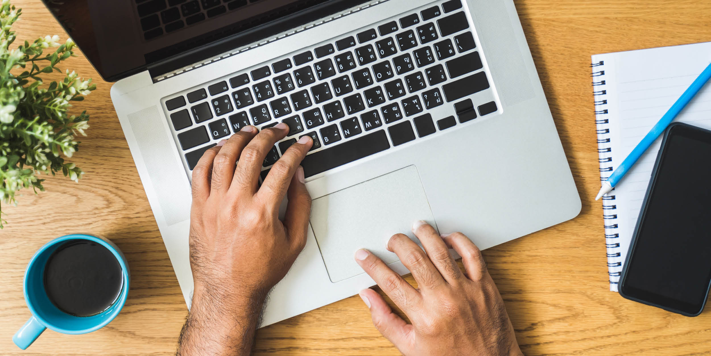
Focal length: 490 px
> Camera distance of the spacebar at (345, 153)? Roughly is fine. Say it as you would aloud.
Four hundred twenty-nine millimetres.
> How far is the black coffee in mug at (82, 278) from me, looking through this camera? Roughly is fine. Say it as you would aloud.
Four hundred thirty-two millimetres.
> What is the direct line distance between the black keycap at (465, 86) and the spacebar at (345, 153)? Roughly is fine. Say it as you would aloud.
One hundred twenty-three millimetres.
